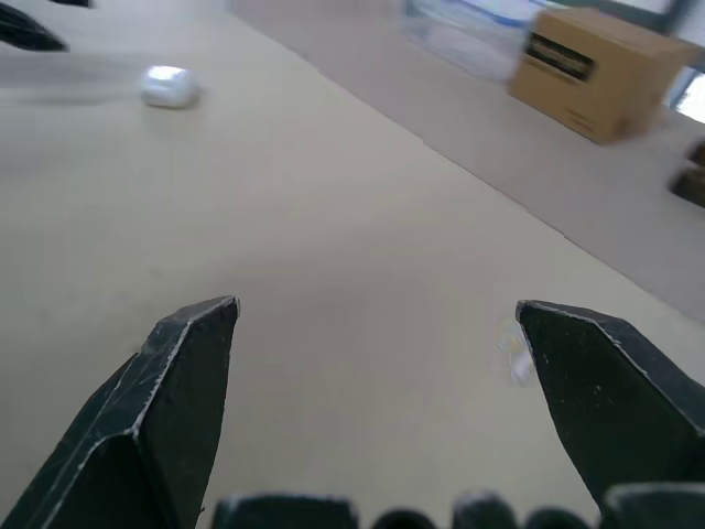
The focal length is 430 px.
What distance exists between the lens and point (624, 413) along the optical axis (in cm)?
6.8

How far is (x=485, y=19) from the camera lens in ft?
1.569

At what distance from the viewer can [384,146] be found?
359 millimetres

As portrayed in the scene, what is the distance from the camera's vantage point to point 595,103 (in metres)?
0.415

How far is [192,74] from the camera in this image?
39.3 centimetres

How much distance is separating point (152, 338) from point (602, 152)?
44.4cm

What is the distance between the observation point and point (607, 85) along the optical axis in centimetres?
40.3

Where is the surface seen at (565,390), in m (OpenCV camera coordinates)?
(0.041, 0.024, 0.083)

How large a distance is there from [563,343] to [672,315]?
9.40 inches

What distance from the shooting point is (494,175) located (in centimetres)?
35.0

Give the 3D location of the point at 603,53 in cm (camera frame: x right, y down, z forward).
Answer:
(23.1, -19.7, 39.6)

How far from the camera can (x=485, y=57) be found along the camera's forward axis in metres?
0.508

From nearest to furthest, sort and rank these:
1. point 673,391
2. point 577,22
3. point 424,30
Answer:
point 673,391, point 577,22, point 424,30

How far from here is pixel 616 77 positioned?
1.299 feet

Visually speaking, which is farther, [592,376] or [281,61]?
[281,61]

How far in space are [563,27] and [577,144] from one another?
0.119 m

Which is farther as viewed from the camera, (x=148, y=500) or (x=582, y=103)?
(x=582, y=103)

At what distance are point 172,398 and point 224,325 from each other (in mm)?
27

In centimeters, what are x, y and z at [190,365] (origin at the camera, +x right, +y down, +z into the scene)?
(-2.8, 1.7, 7.2)

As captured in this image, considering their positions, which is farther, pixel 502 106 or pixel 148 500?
pixel 502 106

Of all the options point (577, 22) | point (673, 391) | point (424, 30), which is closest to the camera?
point (673, 391)

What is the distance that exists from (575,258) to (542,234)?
0.091ft

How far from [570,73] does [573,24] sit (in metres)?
0.043
